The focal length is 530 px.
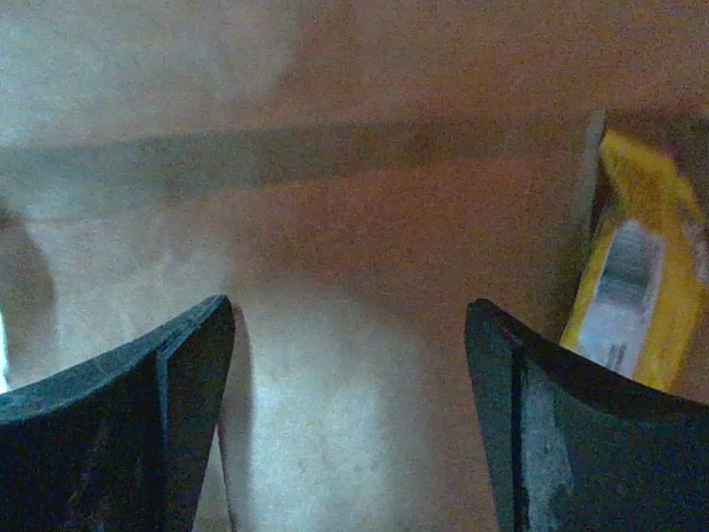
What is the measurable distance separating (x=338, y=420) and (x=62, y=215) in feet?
0.348

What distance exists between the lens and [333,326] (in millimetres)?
179

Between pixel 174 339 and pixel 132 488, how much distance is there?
30 millimetres

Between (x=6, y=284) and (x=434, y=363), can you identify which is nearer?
(x=6, y=284)

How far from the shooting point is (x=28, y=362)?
0.490 ft

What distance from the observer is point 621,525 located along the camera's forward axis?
64 mm

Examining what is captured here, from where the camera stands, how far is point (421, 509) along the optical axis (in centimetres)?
17.6

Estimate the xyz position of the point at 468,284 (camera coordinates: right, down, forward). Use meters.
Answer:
(0.043, 0.007, 0.197)

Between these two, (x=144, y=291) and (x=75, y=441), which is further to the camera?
(x=144, y=291)

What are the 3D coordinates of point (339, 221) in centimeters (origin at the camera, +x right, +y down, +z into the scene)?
(-0.5, -1.6, 18.5)

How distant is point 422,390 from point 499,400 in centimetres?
7.4

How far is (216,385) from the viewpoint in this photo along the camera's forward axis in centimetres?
13.6

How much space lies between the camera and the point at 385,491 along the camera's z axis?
174 millimetres

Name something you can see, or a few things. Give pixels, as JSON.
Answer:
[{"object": "yellow packet", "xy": [634, 282]}]

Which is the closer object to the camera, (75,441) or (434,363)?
(75,441)

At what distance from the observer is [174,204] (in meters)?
0.168

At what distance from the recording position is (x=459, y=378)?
0.190 metres

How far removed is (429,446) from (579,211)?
4.52 inches
